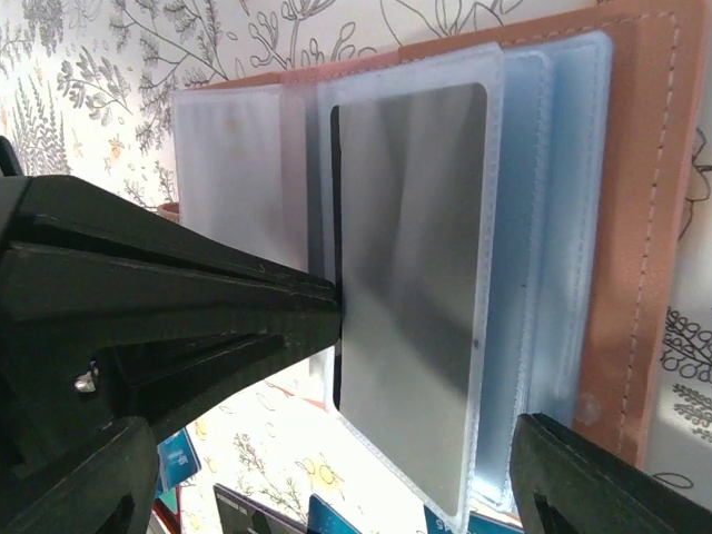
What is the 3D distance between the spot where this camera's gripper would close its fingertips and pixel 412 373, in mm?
24

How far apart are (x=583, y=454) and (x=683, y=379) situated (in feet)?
0.093

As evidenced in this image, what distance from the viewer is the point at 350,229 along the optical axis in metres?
0.121

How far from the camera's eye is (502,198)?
0.300 ft

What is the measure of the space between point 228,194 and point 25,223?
0.061m

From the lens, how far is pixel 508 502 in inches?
4.22

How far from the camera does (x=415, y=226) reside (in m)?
0.100

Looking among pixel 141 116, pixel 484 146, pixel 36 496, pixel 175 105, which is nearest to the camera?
pixel 36 496

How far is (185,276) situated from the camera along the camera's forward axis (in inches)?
4.23

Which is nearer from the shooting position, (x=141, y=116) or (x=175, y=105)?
(x=175, y=105)

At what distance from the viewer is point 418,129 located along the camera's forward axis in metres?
0.095

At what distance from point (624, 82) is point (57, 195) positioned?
0.120 meters

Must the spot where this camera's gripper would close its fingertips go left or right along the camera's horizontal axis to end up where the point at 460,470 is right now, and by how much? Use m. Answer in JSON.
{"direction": "right", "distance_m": 0.024}

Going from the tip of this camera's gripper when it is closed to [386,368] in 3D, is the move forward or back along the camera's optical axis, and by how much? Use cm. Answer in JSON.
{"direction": "forward", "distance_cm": 2.2}

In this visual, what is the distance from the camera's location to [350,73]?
0.376ft

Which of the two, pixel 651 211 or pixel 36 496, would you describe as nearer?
pixel 36 496

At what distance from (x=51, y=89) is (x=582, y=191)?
1.086ft

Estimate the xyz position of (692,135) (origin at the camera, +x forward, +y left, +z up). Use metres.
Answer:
(0.081, -0.055, 0.021)

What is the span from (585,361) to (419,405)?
0.035 m

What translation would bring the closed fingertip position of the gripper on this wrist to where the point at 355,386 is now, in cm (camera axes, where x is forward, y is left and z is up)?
(3.5, -0.3, 0.2)

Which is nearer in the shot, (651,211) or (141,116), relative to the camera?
(651,211)

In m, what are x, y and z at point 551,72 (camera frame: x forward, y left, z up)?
(0.084, -0.033, 0.033)

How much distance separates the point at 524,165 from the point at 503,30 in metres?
0.031

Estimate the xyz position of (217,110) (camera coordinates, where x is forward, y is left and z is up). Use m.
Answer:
(0.145, 0.043, 0.048)

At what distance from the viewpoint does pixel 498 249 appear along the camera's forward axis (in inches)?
3.71

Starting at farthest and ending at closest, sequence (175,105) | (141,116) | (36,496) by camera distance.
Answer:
(141,116) > (175,105) > (36,496)

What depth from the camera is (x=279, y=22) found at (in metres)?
0.142
